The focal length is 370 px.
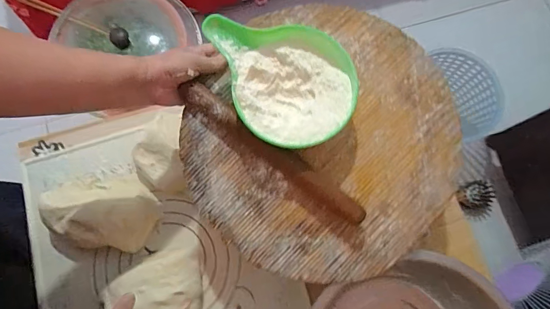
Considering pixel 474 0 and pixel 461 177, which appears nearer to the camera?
pixel 461 177

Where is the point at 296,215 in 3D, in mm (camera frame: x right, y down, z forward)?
(28, 78, 470)

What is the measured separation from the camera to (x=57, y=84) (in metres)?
0.375

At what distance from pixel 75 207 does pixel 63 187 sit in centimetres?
4.5

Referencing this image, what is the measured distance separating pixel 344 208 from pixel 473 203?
0.846m

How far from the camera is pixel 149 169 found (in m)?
0.595

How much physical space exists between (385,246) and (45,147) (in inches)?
23.08

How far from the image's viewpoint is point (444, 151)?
0.480m

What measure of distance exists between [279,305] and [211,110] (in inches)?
12.62

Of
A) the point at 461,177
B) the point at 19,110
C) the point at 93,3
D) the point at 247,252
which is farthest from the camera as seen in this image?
the point at 461,177

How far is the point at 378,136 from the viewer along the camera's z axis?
48.4cm

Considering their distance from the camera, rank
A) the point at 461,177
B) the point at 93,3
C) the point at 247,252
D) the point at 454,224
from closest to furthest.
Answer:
the point at 247,252 < the point at 454,224 < the point at 93,3 < the point at 461,177

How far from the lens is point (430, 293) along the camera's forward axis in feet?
1.837

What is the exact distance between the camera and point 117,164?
63.9cm

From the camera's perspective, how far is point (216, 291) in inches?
22.85

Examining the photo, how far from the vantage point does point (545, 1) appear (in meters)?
1.351

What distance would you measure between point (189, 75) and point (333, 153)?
8.20 inches

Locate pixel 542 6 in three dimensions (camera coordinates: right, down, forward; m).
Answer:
(0.961, -0.532, 1.317)

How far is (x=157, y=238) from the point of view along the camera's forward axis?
606mm

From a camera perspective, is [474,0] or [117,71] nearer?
[117,71]

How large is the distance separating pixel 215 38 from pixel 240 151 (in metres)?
0.144

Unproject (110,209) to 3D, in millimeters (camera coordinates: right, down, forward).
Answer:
(-246, 82, 547)

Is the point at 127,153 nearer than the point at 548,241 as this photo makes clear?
Yes
